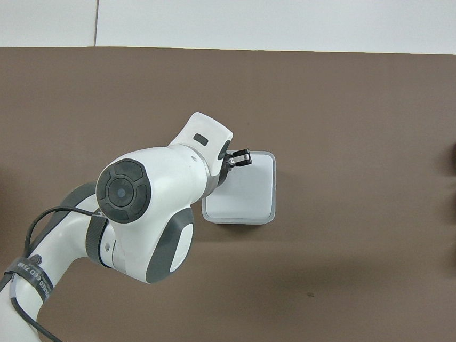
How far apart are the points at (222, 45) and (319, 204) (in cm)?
47.2
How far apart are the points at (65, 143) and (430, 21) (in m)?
0.979
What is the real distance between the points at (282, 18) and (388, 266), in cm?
67.7
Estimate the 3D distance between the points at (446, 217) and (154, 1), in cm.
91.2
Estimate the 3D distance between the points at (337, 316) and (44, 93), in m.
0.895
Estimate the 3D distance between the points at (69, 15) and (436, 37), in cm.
95.0
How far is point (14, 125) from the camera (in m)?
0.895
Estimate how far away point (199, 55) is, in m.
0.927
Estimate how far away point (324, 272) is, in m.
0.858
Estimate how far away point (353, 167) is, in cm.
89.2
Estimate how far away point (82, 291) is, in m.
0.836
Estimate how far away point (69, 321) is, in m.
0.823
